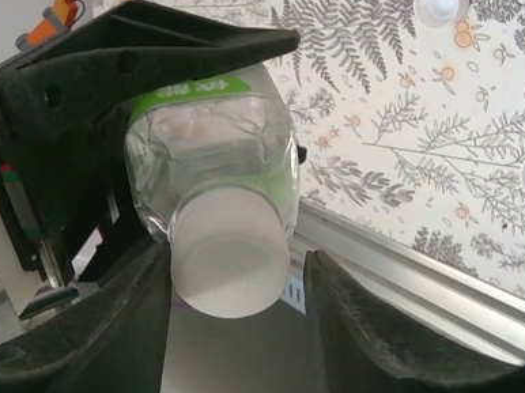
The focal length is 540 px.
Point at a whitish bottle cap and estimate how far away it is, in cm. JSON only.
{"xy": [230, 246], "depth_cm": 13.4}
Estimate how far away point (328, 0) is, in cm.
40.6
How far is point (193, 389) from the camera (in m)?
0.849
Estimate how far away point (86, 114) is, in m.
0.178
